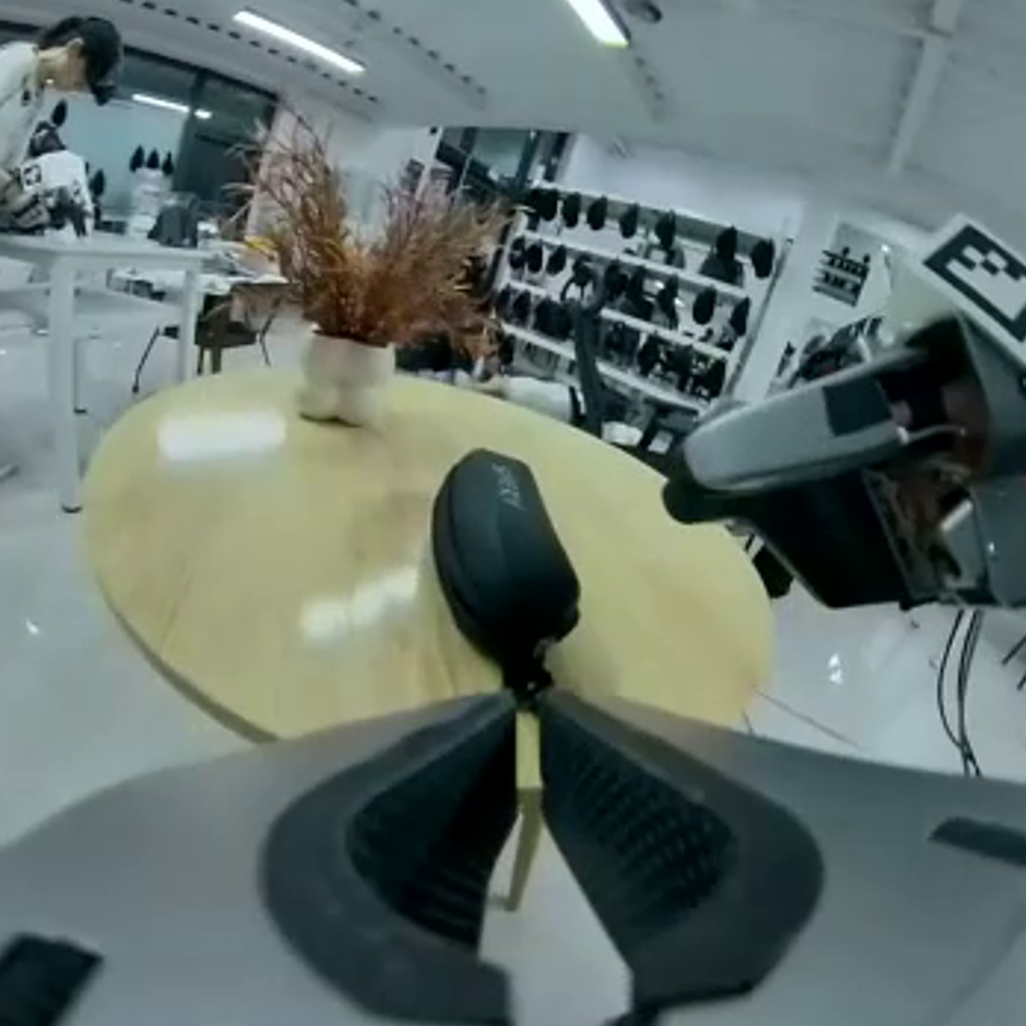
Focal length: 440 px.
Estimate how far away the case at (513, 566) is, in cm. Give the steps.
True size: about 6.0 cm
Edge pixels: (446, 596), (562, 545)
Size in pixels = sqrt((562 - 446)^2 + (596 - 545)^2) = 127 px
Depth = focal length * true size / size in pixels = 440 * 6.0 / 127 = 20.8 cm
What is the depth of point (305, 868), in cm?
3.6
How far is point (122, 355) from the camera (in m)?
2.021
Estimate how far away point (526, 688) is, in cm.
18.5
